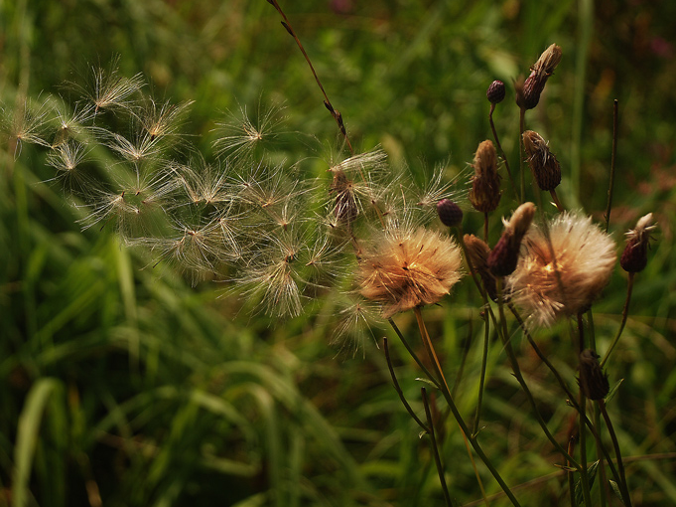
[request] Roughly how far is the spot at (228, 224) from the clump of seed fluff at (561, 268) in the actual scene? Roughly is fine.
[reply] My estimate is 0.09 m.
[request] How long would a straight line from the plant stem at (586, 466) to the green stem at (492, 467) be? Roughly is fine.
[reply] Approximately 0.02 m.
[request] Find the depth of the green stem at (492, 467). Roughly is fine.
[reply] Roughly 0.21 m.
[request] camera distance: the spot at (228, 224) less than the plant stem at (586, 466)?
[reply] no
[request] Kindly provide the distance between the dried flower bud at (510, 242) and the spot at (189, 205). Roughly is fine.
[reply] About 0.09 m apart.
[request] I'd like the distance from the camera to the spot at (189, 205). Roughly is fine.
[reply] Roughly 0.24 m.
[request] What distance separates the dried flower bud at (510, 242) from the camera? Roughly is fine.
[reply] Looks like 0.19 m.
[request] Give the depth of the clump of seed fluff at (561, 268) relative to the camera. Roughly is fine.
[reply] The depth is 0.20 m.
